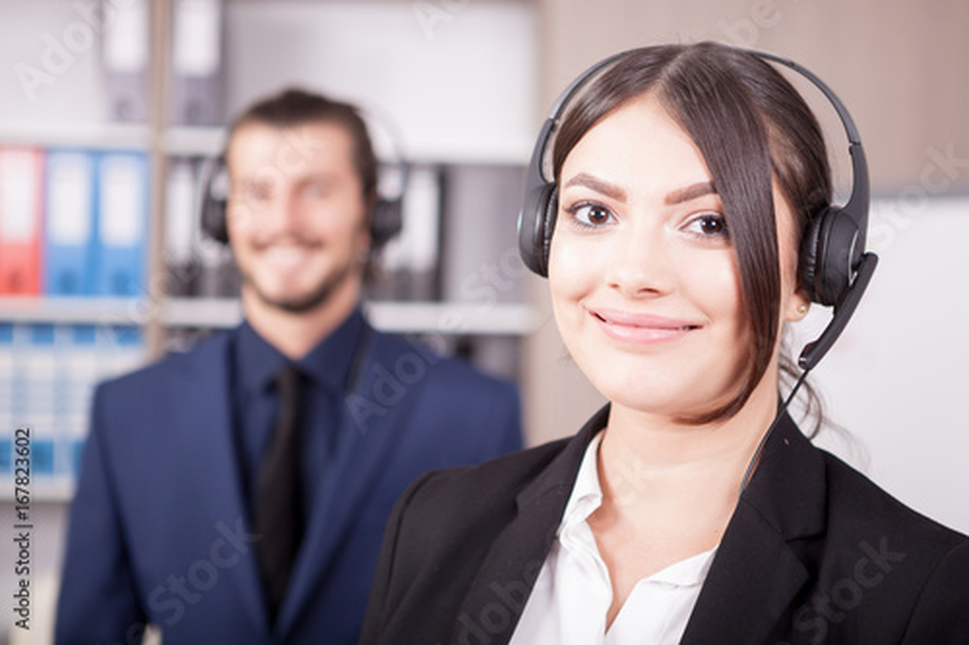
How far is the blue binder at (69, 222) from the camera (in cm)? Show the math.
Endpoints: (69, 150), (68, 295)
True size ≈ 37.4 cm
Size in the image = √((69 - 68)² + (295 - 150)²) = 145 px
Focal length ≈ 930 px
Depth = focal length · true size / size in the image = 930 · 37.4 / 145 = 239.9 cm
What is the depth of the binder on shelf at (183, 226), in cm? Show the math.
Endpoints: (184, 157), (180, 296)
True size ≈ 36.5 cm
Size in the image = √((184 - 180)² + (296 - 157)²) = 139 px
Depth = focal length · true size / size in the image = 930 · 36.5 / 139 = 244.2 cm
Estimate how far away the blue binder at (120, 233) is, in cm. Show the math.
Endpoints: (121, 152), (121, 296)
True size ≈ 37.5 cm
Size in the image = 296 - 152 = 144 px
Depth = focal length · true size / size in the image = 930 · 37.5 / 144 = 242.2 cm
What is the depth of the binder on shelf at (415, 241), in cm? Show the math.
Endpoints: (412, 166), (402, 300)
True size ≈ 36.6 cm
Size in the image = √((412 - 402)² + (300 - 166)²) = 134 px
Depth = focal length · true size / size in the image = 930 · 36.6 / 134 = 254.0 cm
